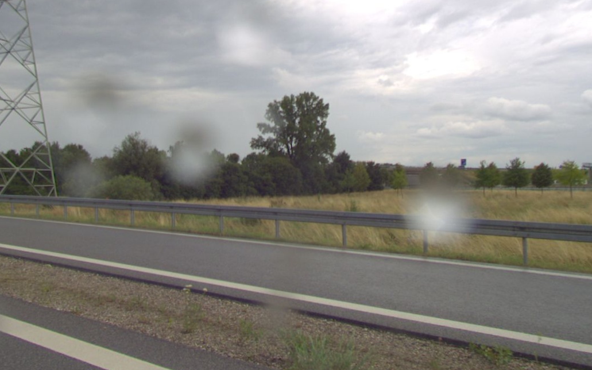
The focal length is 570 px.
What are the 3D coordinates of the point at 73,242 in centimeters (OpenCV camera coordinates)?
(-508, 128, 1269)

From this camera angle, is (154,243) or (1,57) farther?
(1,57)

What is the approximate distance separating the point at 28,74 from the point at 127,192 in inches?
816

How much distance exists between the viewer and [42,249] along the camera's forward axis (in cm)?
1129

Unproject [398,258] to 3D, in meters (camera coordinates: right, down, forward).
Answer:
(1.95, 1.38, 11.41)

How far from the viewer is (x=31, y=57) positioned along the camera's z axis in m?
55.6

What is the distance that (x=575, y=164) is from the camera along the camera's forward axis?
79304mm

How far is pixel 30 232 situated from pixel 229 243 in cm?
602

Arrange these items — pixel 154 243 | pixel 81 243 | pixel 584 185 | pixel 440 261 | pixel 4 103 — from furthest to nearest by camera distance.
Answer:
pixel 584 185, pixel 4 103, pixel 154 243, pixel 81 243, pixel 440 261

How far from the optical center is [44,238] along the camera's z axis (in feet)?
44.2

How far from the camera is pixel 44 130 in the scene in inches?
2214

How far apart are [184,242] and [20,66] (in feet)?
170

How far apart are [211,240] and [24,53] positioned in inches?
2009

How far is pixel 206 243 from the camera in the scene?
1355 centimetres

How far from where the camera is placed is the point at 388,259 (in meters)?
11.5

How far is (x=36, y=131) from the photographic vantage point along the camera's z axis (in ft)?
186

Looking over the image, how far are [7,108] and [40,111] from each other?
4397mm

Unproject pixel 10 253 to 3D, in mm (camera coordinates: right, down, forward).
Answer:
(-5374, 1248, 10342)

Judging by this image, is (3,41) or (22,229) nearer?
(22,229)

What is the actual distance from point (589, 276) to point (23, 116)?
179 feet

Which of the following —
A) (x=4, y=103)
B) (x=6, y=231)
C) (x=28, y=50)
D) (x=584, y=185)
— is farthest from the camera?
(x=584, y=185)

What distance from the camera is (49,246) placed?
11.8 m

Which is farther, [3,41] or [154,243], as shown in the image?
[3,41]
